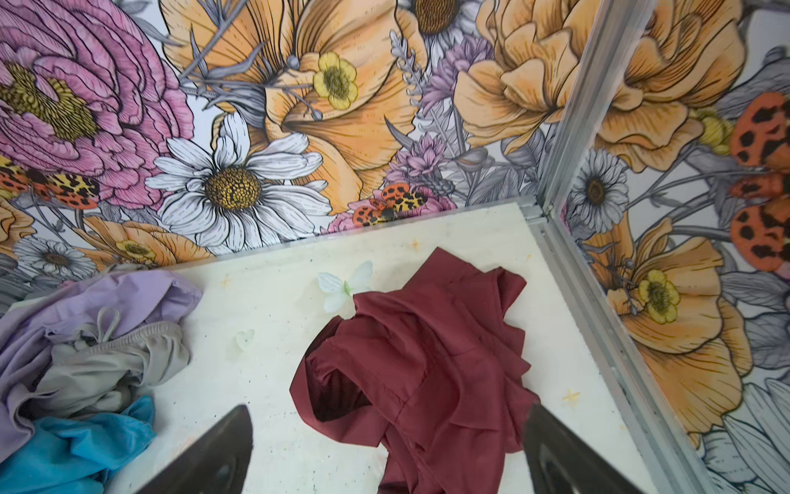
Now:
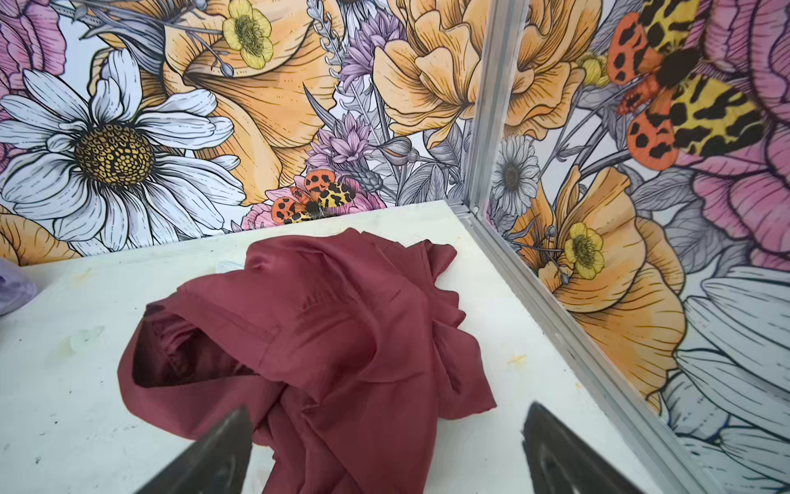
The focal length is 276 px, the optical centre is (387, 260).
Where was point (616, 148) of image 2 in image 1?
[717, 225]
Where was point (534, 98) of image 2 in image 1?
[637, 124]
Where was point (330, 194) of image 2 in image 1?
[404, 201]
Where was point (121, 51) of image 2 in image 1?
[233, 114]
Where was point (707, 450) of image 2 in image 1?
[730, 488]
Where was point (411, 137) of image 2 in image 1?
[488, 147]
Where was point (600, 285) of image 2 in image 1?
[667, 333]
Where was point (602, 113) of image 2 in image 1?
[711, 182]
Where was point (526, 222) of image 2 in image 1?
[603, 242]
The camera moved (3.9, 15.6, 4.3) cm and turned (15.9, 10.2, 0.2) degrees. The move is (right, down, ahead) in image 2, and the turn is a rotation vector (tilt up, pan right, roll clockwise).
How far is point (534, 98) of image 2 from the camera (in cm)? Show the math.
Match in image 1: (637, 124)
Lens distortion: small, but non-square pixels can throw off triangulation
Depth by eye ≈ 37.9 cm
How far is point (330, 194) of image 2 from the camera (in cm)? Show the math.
Match in image 1: (404, 201)
Lens distortion: small
With the camera's turn undone = (404, 201) rotated by (-15.9, -10.2, -0.2) degrees = (354, 279)
Disparity in y = 279 - 194 = 85 px
Pixels from centre = 279 - 260 = 19 px
Depth = (focal length * move down - pixels from centre * move ahead) / disparity = (276 * 15.6 - 19 * 4.3) / 85 = (4305.6 - 81.7) / 85 = 4223.9 / 85 = 49.7 cm
